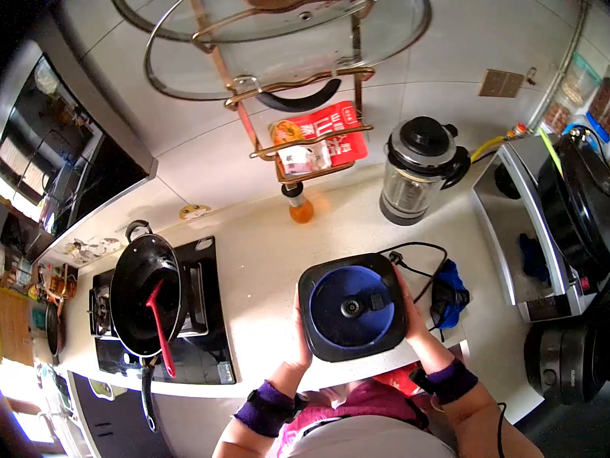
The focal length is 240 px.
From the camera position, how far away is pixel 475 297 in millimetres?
499

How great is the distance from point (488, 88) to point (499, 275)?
1.678 ft

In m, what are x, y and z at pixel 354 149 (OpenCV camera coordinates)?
(0.097, -0.157, 0.441)

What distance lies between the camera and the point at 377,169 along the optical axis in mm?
667

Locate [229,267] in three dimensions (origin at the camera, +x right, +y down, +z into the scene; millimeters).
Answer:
(-222, 112, 658)

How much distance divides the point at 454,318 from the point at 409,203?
12.97 inches

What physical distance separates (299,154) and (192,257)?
0.53 metres

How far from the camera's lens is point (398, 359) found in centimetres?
48.8

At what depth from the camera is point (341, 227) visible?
63.9cm

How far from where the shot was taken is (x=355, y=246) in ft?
2.01

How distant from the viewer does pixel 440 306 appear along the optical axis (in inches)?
19.33

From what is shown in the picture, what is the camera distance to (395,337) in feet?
1.09

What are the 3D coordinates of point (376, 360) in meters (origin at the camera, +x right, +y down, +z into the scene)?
(0.172, 0.328, 0.499)

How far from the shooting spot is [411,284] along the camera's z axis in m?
0.55

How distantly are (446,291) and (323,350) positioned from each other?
0.36m

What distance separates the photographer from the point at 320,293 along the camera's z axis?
1.234 feet

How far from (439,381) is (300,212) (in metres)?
0.51
